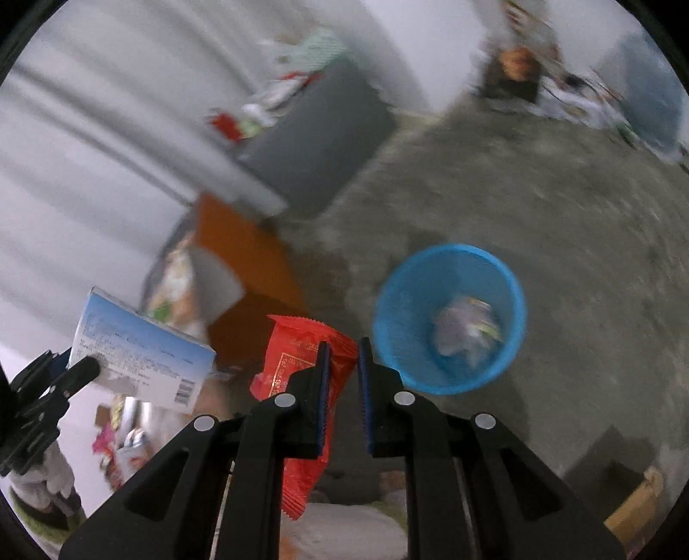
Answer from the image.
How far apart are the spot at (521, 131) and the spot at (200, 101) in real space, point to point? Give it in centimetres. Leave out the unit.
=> 119.4
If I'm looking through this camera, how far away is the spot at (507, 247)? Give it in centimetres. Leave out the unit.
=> 56.0
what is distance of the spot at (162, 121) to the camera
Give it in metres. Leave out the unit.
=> 0.730
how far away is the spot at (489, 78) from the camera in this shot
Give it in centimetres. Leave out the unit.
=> 58.1
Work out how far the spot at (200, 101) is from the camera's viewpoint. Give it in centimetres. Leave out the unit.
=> 77.2
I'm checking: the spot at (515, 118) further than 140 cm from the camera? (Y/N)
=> N
